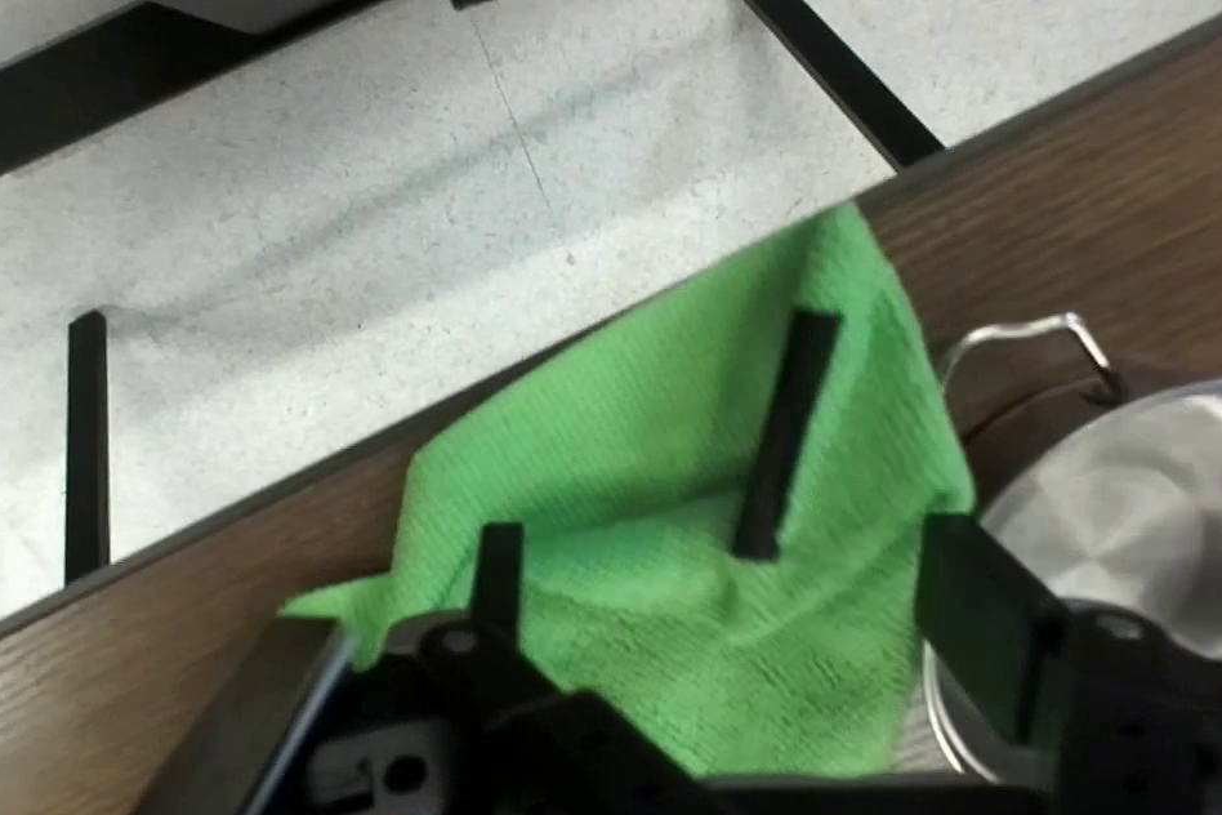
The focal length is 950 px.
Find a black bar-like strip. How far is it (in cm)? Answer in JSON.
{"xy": [811, 339], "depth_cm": 17.4}
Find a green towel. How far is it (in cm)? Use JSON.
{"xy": [748, 655], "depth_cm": 19.5}
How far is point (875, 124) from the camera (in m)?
0.49
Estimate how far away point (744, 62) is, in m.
0.84
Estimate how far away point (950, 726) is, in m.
0.18
